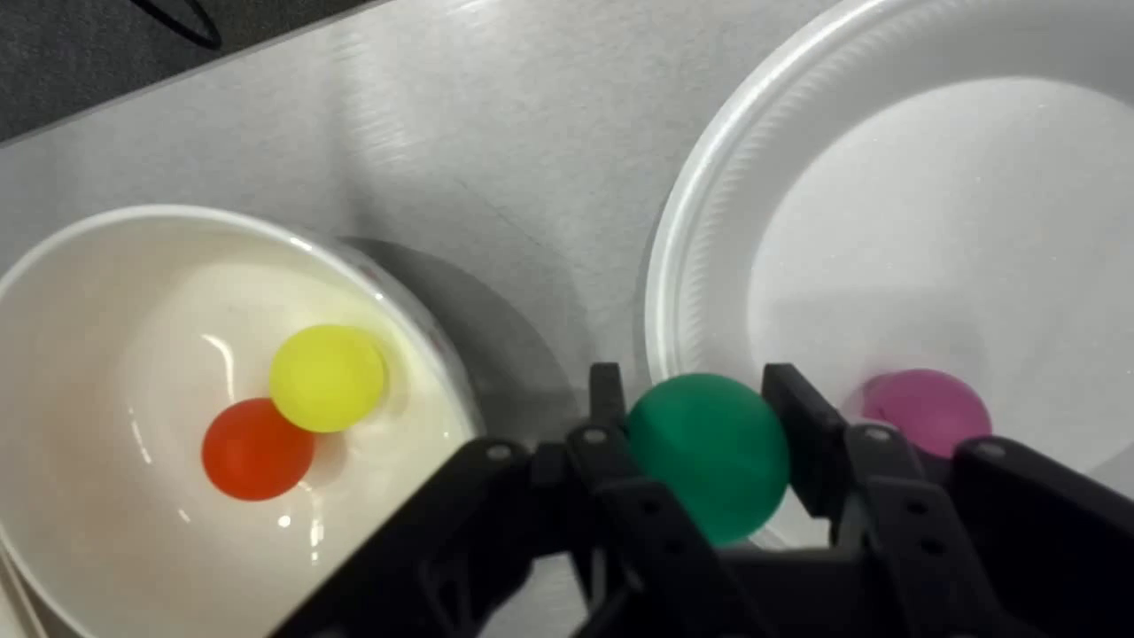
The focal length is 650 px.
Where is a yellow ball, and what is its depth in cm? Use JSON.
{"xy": [326, 378], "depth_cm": 23.6}
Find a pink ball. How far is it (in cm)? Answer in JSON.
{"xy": [928, 409], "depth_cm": 22.4}
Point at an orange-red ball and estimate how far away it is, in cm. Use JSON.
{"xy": [257, 449], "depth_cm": 24.9}
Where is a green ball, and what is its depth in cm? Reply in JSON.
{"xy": [708, 455], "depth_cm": 14.3}
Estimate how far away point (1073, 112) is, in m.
0.210
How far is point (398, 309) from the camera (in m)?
0.184
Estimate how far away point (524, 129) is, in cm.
23.7
